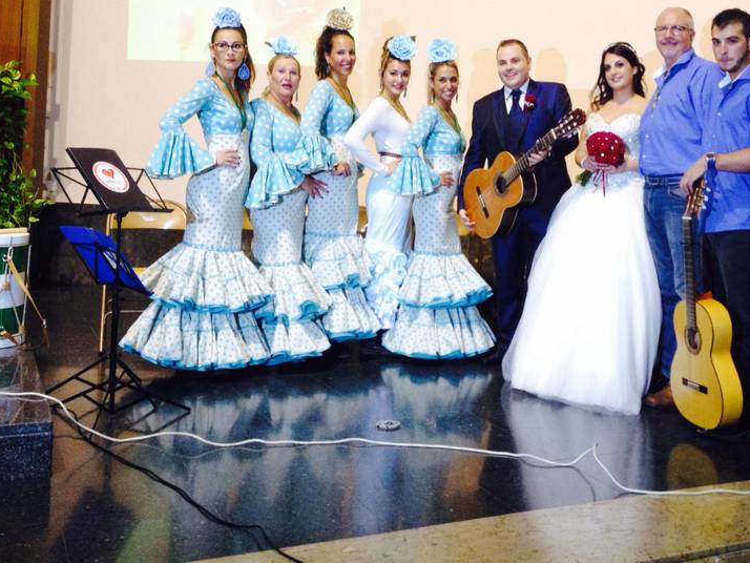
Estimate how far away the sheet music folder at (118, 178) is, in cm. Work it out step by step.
Endpoints: (66, 149), (166, 209)
True size ≈ 47.2 cm
Size in pixels = √((166 - 66)² + (209 - 149)²) = 117 px
Focal length ≈ 930 px
Depth = focal length × true size / size in pixels = 930 × 47.2 / 117 = 375.2 cm
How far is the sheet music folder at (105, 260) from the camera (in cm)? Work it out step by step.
Endpoints: (59, 227), (150, 294)
True size ≈ 46.7 cm
Size in pixels = √((150 - 59)² + (294 - 227)²) = 113 px
Depth = focal length × true size / size in pixels = 930 × 46.7 / 113 = 384.3 cm
